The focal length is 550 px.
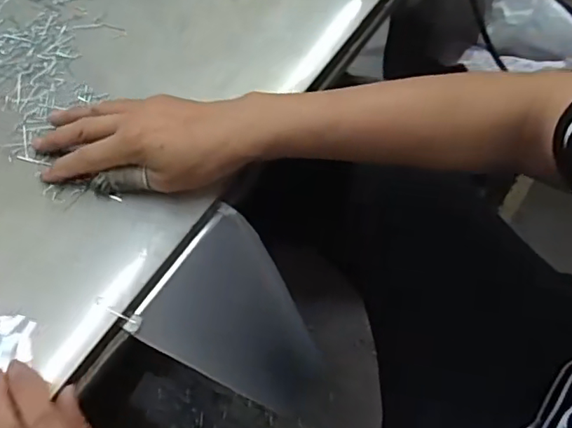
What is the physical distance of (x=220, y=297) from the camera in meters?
0.416

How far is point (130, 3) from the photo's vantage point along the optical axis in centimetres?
49.7

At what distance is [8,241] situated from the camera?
1.226ft

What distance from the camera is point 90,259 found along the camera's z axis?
370mm

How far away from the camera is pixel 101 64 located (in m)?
0.461

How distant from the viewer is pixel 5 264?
0.367 m

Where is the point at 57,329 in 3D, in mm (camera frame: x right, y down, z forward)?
(-151, 75, 345)

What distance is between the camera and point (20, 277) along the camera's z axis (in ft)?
1.192

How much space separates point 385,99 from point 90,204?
0.227m

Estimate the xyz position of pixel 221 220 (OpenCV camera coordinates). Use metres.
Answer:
(-0.052, 0.004, 0.411)

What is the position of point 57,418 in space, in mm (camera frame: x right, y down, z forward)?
(-137, 120, 315)

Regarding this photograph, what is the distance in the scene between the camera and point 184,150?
36.8cm

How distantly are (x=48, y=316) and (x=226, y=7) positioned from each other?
0.321 meters

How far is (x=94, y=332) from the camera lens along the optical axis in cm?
34.9
